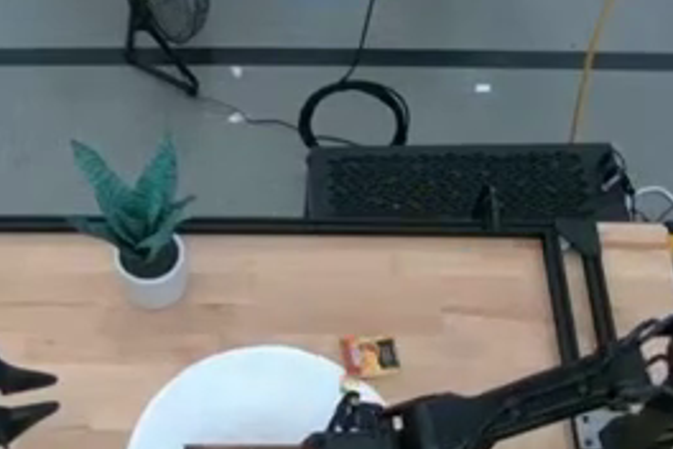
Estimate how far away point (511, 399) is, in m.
0.730
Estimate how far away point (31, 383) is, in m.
0.917
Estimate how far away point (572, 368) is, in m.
0.700
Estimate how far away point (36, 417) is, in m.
0.889
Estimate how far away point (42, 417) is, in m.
0.894
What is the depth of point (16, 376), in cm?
90.1
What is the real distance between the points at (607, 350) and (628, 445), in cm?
26.0
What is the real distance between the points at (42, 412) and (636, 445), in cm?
64.2
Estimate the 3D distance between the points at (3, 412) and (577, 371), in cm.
56.9
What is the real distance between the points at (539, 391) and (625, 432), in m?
0.245
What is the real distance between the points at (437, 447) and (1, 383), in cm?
48.1
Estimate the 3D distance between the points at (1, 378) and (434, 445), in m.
0.473
